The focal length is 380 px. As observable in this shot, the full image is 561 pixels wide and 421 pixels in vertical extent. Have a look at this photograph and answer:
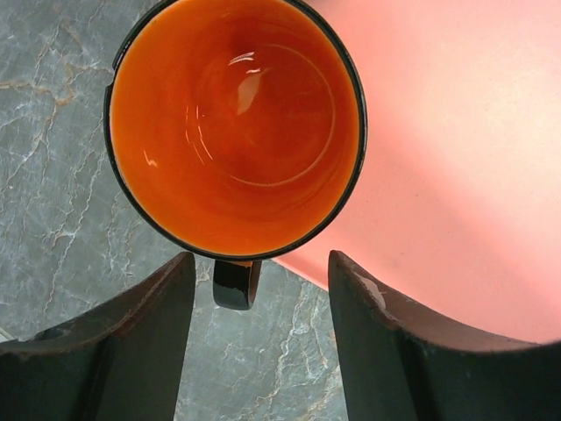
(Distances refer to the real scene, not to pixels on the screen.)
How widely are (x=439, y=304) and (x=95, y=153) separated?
0.730 ft

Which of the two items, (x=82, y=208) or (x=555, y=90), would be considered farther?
(x=82, y=208)

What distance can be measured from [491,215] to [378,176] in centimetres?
6.3

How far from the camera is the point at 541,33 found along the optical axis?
17.8 cm

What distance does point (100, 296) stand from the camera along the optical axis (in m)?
0.254

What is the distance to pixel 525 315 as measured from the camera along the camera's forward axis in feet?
0.725

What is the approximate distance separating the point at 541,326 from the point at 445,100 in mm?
143

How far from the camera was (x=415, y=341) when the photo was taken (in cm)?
6.5

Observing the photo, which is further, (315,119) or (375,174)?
(375,174)

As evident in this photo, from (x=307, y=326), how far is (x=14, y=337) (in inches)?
8.69

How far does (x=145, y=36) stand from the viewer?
10.6 centimetres

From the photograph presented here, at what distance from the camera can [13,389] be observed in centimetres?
4.6

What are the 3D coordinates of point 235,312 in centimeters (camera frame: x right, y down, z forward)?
(-3.0, 6.7, 24.6)

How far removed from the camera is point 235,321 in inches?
9.75

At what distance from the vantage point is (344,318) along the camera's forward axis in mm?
117

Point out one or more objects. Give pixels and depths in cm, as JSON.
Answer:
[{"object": "pink tray", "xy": [500, 132], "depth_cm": 19.3}, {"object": "orange cup", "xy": [233, 123], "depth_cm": 17.6}]

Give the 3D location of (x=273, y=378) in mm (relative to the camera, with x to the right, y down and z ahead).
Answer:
(-5, 115, 259)

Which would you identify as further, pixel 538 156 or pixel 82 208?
pixel 82 208
